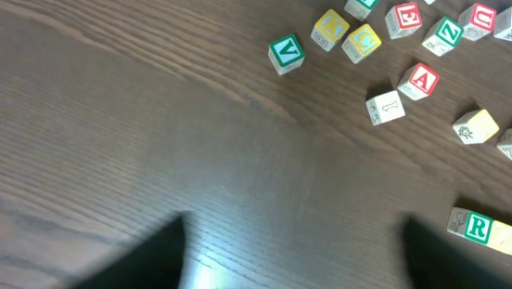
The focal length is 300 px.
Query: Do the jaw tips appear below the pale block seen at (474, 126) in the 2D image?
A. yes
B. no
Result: A
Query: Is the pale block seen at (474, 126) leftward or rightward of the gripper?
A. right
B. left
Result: A
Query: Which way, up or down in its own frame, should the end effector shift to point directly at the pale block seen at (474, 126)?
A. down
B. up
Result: A
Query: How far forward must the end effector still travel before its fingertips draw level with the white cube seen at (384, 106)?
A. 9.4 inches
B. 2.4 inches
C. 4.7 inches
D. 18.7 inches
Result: A
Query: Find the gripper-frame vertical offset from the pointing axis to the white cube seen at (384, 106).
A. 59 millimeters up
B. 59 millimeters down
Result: B
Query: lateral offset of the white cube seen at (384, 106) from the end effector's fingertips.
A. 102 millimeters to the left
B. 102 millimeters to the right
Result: B
